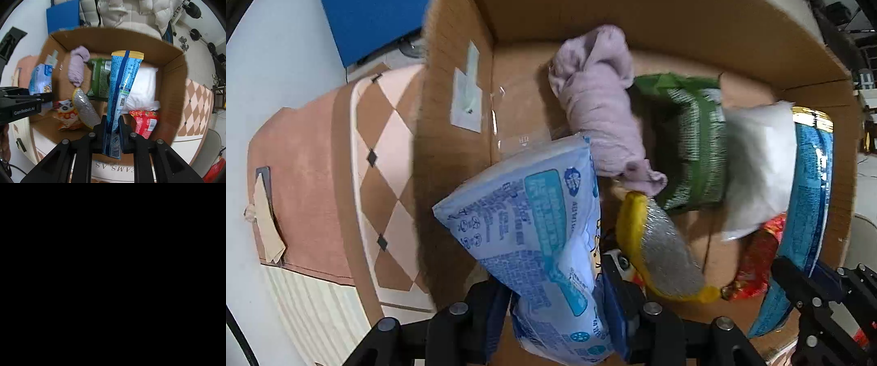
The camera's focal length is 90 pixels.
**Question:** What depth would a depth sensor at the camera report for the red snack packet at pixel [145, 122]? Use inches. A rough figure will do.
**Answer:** 7in

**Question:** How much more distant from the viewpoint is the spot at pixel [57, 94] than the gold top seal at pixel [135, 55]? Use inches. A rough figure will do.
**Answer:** 6in

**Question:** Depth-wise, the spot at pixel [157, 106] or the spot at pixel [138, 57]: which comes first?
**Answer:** the spot at pixel [138, 57]

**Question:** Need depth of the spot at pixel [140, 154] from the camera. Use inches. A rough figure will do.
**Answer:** 2in

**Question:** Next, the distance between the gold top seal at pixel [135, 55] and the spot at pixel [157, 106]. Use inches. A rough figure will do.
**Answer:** 6in

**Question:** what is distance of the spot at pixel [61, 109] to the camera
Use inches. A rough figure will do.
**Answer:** 8in

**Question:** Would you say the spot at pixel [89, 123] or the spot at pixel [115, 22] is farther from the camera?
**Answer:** the spot at pixel [115, 22]

